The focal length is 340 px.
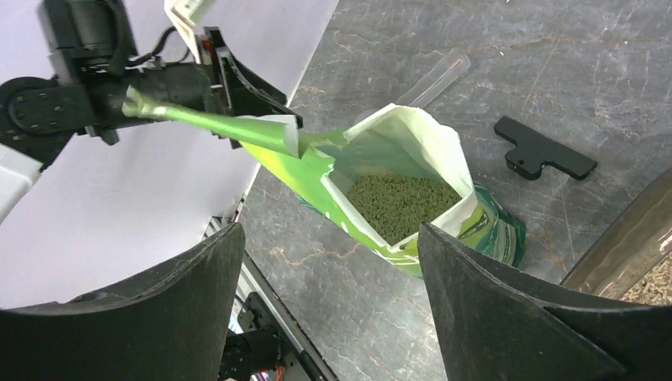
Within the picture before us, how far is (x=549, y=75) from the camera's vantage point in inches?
13.88

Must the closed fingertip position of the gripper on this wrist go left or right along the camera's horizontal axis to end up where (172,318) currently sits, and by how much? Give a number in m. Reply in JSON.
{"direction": "left", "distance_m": 0.038}

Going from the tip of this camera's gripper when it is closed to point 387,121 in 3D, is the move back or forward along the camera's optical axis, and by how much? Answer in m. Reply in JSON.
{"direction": "forward", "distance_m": 0.053}

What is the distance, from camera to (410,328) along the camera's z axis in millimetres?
414

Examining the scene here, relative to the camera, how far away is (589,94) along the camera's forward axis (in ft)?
1.074

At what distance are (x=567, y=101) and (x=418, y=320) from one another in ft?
0.943

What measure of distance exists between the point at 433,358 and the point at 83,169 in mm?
580

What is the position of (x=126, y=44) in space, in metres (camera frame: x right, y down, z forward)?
(-0.199, -0.141, 0.323)

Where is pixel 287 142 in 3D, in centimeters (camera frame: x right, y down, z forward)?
(-2.4, -2.4, 17.2)

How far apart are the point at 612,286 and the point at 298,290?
1.359ft

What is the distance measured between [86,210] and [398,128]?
0.592 m

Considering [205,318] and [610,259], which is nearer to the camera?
[205,318]

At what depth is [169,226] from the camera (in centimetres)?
69.2

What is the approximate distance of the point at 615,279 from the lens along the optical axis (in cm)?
22.3

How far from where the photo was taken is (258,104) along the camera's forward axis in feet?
1.192

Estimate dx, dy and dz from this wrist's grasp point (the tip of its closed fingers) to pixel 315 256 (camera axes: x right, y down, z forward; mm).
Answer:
(-27, 84, 382)

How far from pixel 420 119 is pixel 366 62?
370mm

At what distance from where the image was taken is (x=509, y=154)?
0.350 m

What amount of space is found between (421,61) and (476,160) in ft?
0.524

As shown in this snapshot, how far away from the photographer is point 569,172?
32.4 centimetres

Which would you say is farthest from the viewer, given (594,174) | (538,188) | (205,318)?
(538,188)

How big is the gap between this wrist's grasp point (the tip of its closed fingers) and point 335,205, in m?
0.062

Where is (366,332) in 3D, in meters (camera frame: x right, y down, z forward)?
(0.042, 0.187, 0.453)

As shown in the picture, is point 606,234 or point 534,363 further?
point 606,234

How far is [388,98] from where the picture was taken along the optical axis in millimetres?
483

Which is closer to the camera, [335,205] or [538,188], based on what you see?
[335,205]

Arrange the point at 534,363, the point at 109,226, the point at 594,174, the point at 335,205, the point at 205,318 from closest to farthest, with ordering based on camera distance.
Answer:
the point at 534,363
the point at 205,318
the point at 335,205
the point at 594,174
the point at 109,226
